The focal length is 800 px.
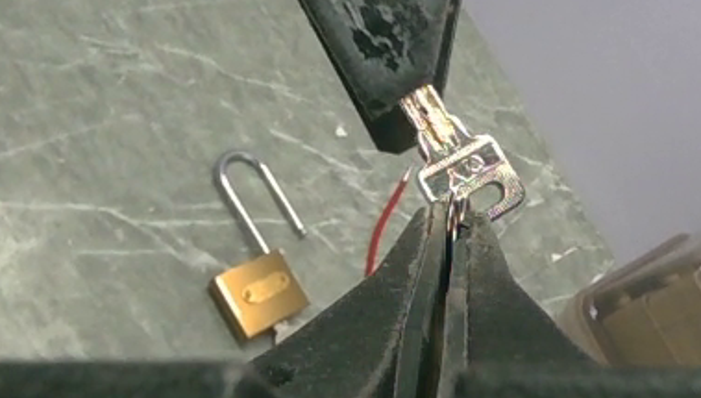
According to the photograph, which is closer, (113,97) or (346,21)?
(346,21)

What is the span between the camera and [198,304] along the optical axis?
0.541m

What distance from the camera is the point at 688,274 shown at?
530 millimetres

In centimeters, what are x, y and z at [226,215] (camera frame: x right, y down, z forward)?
(-8.4, 1.0, 58.5)

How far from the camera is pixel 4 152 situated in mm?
516

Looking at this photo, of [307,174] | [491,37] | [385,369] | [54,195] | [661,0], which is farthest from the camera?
[491,37]

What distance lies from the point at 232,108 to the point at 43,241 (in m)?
0.181

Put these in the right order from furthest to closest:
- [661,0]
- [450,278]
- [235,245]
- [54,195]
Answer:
[661,0] > [235,245] > [54,195] > [450,278]

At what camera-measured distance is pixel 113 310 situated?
1.670ft

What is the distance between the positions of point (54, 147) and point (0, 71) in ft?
0.195

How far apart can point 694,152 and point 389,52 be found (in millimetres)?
701

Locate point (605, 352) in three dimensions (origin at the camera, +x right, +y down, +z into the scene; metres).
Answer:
(0.186, 0.112, 0.574)

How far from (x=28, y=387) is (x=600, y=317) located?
1.918 ft

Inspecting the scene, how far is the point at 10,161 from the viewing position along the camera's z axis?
51.4 centimetres

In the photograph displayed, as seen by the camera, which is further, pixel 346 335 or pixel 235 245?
pixel 235 245

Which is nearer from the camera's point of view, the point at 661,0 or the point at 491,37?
the point at 661,0

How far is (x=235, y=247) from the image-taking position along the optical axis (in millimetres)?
577

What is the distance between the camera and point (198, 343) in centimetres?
52.9

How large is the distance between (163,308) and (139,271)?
0.090 feet

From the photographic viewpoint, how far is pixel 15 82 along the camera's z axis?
54.0cm

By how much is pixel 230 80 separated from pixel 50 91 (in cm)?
13.7

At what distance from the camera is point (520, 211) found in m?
0.778

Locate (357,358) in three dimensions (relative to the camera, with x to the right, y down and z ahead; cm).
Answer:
(0.1, 1.5, 8.1)
